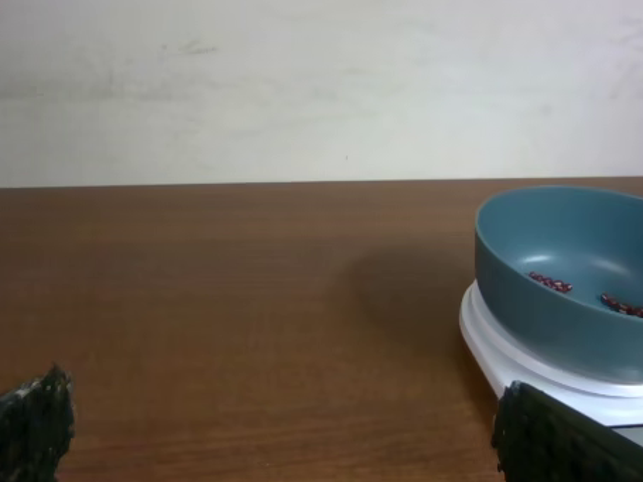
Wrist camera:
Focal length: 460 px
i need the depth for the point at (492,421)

About 302 mm.

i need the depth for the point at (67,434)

I'd say 91 mm.

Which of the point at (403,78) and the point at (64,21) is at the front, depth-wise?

The point at (64,21) sits closer.

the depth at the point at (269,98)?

Close to 572 mm.

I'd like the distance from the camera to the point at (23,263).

Its depth is about 431 mm.

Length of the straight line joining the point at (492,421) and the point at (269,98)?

About 437 mm.

